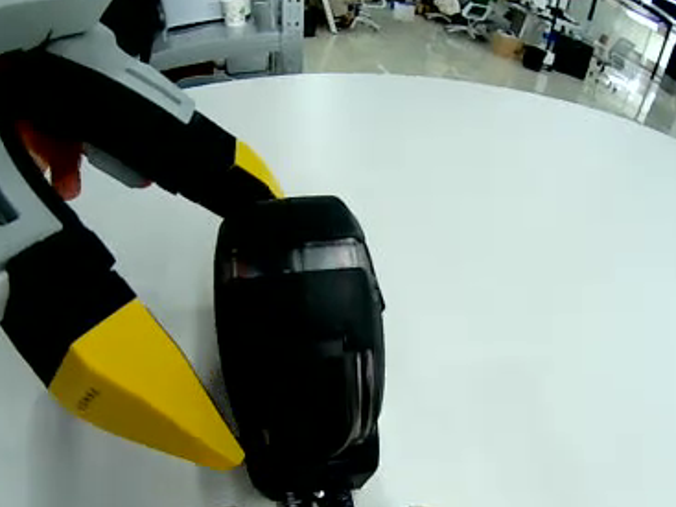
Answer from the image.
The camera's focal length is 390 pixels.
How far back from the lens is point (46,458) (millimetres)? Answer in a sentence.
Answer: Seen from the camera, point (46,458) lies at a depth of 120mm.
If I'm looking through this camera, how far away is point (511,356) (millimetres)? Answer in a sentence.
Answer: Point (511,356) is at a depth of 173mm.
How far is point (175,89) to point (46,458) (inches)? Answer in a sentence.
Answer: Point (175,89) and point (46,458) sit about 6.7in from each other.
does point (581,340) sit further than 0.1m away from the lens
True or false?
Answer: true
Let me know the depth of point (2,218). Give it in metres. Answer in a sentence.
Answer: The estimated depth of point (2,218) from the camera is 0.059m.
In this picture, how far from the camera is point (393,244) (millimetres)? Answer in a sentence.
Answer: Point (393,244) sits 225mm from the camera.
